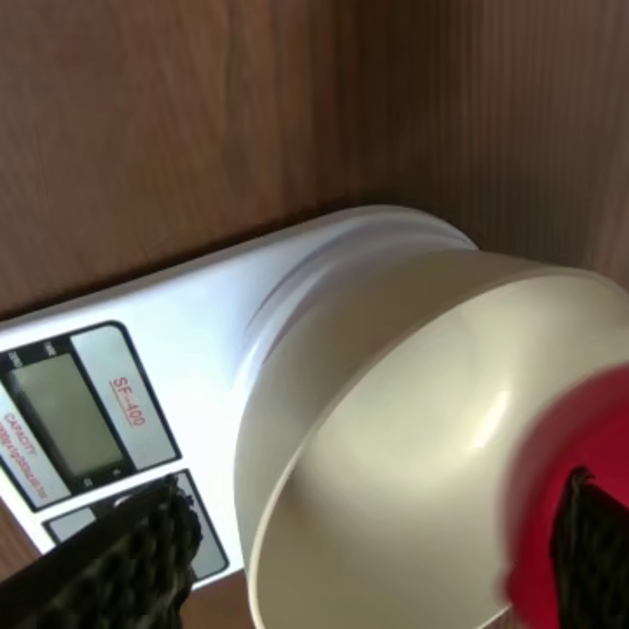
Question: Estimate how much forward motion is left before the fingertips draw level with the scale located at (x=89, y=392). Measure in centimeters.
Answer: Approximately 9.3 centimeters.

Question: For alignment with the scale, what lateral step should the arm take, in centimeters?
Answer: Left by 9.9 centimeters.

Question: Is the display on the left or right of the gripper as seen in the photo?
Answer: Left.

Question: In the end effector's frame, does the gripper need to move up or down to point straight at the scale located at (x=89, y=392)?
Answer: Down.

